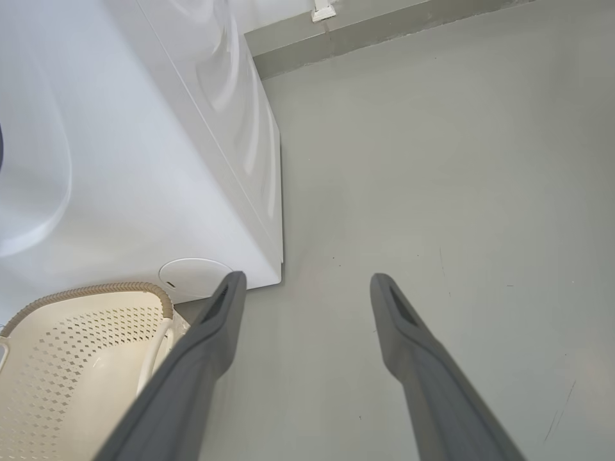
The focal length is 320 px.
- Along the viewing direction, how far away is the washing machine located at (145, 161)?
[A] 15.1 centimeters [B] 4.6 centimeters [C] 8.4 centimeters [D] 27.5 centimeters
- D
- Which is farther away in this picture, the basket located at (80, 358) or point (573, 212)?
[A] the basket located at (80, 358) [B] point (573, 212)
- A
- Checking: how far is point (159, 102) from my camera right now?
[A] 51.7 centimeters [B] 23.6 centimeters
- B
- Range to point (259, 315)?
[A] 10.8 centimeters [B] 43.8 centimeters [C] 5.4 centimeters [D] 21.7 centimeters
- B
